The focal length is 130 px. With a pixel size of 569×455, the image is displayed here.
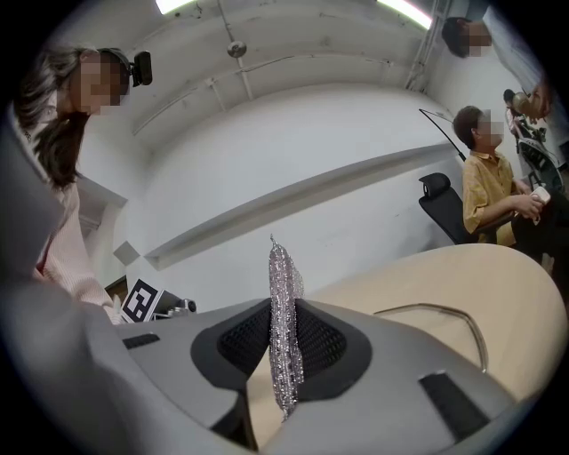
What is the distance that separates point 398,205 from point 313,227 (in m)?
0.827

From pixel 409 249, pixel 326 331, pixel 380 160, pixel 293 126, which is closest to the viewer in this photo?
pixel 326 331

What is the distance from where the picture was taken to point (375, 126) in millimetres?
1071

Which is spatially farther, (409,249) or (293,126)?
(293,126)

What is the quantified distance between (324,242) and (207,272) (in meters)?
0.963

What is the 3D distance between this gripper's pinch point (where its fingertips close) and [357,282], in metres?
0.712

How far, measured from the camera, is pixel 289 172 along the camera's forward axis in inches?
38.50

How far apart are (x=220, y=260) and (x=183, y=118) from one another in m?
1.960

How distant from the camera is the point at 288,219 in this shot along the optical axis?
1037mm

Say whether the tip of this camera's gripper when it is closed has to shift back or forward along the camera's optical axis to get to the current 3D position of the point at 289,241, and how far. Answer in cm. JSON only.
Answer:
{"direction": "forward", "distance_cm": 88.3}

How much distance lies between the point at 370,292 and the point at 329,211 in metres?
0.702

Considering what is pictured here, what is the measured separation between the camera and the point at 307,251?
95.7 centimetres

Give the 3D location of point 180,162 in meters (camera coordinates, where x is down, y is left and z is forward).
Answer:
(-0.745, 1.204, 1.200)

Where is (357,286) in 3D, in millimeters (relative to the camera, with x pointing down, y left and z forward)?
(290, -353, 579)

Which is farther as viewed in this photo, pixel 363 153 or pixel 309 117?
pixel 309 117

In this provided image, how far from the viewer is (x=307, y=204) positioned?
1.056m

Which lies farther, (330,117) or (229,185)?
(330,117)

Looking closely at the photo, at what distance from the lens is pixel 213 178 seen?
3.449 ft

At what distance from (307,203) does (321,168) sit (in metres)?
0.300

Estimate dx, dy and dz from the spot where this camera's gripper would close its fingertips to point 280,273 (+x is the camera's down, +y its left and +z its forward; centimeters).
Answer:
(-1.5, -0.3, 0.0)

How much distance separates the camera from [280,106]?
1290 mm

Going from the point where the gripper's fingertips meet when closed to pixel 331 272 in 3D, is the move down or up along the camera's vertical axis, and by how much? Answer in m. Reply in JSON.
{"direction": "down", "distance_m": 0.268}

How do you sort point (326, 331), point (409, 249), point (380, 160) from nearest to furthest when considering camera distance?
point (326, 331) → point (409, 249) → point (380, 160)

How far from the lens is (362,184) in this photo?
3.498ft

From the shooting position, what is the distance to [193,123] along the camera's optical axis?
1.361 m

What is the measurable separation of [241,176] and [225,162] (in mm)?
276

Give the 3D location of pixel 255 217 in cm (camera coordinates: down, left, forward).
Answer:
(-8.3, 24.5, 106.5)
